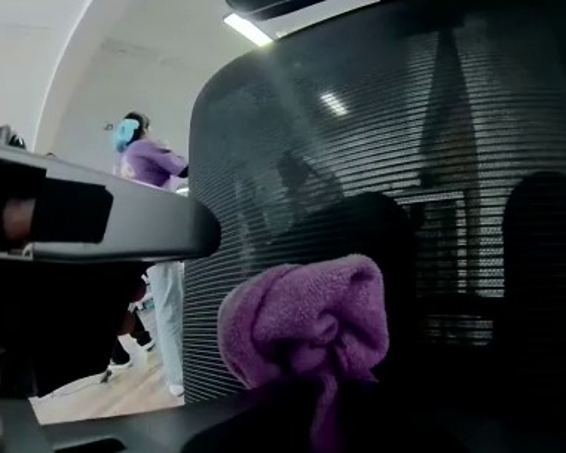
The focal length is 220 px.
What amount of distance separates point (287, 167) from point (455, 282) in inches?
5.08

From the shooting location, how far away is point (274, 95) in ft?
0.64

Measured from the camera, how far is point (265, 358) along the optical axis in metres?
0.08

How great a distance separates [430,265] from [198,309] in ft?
0.61

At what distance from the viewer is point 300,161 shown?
0.512 ft

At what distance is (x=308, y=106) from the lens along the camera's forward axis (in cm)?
16.6

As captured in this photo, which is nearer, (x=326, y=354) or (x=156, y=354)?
(x=326, y=354)

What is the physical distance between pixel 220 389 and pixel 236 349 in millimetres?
112

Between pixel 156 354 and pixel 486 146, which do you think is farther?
pixel 156 354

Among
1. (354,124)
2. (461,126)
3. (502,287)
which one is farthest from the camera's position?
(354,124)

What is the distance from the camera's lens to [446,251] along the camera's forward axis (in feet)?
0.29

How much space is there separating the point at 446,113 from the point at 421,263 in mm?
87

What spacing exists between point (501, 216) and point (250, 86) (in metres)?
0.24

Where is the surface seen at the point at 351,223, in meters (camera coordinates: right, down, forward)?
(0.038, -0.002, 0.122)

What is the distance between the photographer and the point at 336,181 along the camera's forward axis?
13.5 cm

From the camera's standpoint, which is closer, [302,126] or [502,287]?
[502,287]

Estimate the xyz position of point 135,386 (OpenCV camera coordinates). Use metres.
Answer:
(-1.052, 0.995, 1.179)

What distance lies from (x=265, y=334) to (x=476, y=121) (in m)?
0.15

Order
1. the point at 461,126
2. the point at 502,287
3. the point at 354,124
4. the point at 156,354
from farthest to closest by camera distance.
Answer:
1. the point at 156,354
2. the point at 354,124
3. the point at 461,126
4. the point at 502,287

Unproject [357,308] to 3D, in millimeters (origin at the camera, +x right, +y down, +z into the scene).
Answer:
(29, 33, 82)

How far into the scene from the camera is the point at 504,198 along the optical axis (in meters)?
0.08

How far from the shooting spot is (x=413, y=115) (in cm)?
11.4

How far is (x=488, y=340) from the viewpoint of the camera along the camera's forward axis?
0.06 meters
